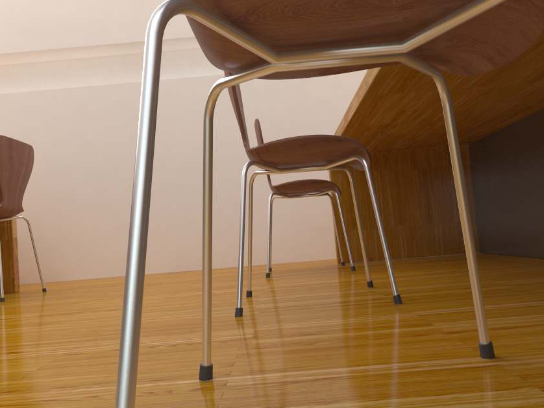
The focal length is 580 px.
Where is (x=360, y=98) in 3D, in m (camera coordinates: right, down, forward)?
(0.27, -0.32, 1.74)

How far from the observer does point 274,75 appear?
2.14 ft

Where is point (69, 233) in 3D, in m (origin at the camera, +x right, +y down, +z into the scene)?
(-1.26, 0.18, 3.57)

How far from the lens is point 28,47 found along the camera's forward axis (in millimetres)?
3638

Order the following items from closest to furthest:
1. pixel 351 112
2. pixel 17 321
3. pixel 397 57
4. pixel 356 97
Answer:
pixel 397 57 < pixel 17 321 < pixel 356 97 < pixel 351 112

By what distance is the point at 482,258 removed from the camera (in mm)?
2522

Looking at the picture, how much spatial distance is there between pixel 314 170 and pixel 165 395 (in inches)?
37.0

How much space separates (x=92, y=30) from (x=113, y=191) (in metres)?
1.04

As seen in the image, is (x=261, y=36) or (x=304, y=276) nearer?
(x=261, y=36)

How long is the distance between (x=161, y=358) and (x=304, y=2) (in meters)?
0.63

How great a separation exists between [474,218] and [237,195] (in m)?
1.40

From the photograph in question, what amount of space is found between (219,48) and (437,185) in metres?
2.57

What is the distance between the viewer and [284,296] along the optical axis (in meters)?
1.65

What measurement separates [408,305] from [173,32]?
285 centimetres

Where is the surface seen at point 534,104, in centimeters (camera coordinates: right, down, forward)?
(93, -35, 203)

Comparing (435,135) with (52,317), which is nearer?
(52,317)

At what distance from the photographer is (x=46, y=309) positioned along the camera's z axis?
6.07 ft

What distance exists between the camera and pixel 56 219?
11.7ft

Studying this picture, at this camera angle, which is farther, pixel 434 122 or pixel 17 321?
pixel 434 122

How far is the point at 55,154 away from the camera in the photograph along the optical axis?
3600 millimetres

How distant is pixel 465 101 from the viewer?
1873mm

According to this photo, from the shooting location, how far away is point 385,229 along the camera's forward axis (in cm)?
296

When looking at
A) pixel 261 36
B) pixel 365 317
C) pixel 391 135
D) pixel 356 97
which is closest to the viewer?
pixel 261 36
